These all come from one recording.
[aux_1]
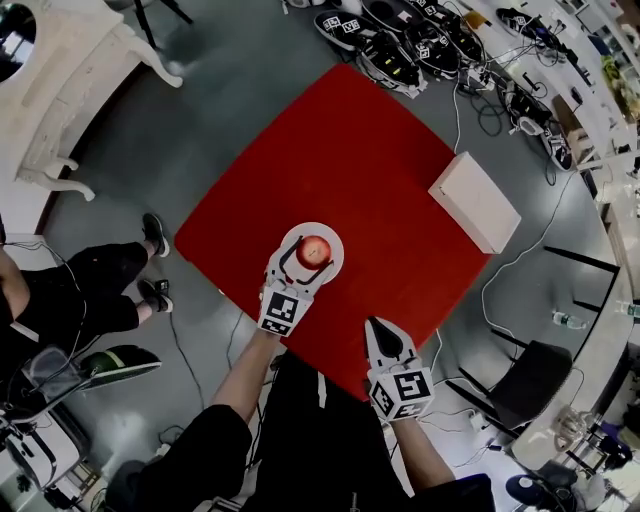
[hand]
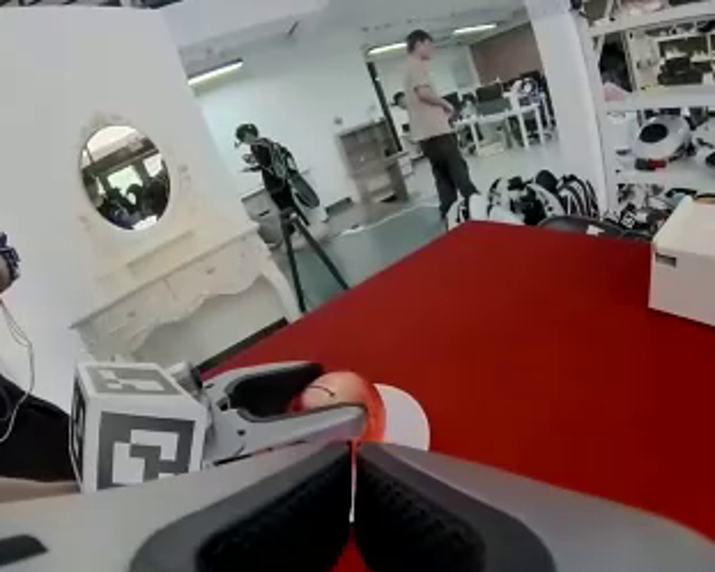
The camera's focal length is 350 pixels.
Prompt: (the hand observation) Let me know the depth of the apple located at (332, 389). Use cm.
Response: 28 centimeters

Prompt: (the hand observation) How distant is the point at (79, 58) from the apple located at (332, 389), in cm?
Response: 218 centimeters

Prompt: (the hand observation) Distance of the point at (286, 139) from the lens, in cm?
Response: 437 centimeters

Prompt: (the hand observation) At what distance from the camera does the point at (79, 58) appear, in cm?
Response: 133 centimeters

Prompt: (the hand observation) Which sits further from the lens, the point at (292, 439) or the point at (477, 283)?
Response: the point at (477, 283)

